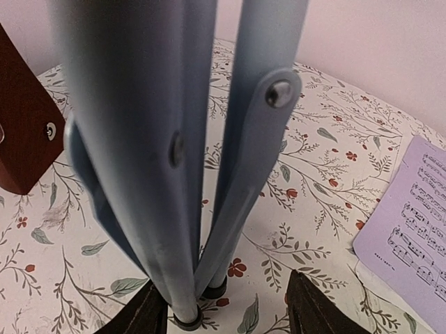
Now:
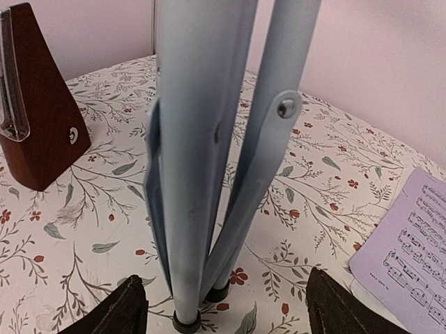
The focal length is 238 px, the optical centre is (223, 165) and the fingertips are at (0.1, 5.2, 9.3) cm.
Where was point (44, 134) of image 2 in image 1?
[20, 135]
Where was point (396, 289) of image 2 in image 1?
[402, 268]
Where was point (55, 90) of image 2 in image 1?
[25, 86]
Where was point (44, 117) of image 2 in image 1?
[18, 117]
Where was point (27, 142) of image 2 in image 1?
[3, 146]
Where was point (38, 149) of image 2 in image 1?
[15, 151]
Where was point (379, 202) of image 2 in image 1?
[380, 174]
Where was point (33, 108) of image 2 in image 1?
[4, 110]
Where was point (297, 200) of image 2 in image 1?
[293, 177]
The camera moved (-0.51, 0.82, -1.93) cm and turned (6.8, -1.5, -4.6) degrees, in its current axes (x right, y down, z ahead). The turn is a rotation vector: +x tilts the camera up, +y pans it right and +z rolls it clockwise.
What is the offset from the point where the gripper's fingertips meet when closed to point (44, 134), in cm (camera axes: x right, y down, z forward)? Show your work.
Match in image 1: (20, 135)
Lens distortion: too large to triangulate
Depth by eye ≈ 20.8 cm
Right of the camera ≈ -19.6 cm
Down from the camera ≈ -3.4 cm
From the fingertips = (right, down, depth) - fingertips = (-19.6, -3.4, 20.8) - (0.1, 5.2, 9.3) = (-19.7, -8.6, 11.5) cm
Would the fingertips close on that exact spot? no
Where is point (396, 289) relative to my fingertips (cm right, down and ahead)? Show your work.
Match in image 1: (402, 268)
Lens distortion: too large to triangulate
Depth by eye ≈ 16.6 cm
Right of the camera ≈ 16.8 cm
Down from the camera ≈ 12.0 cm
From the fingertips = (right, down, depth) - fingertips = (16.8, 12.0, 16.6) - (0.1, 5.2, 9.3) = (16.7, 6.8, 7.3) cm
Would the fingertips close on that exact spot? no
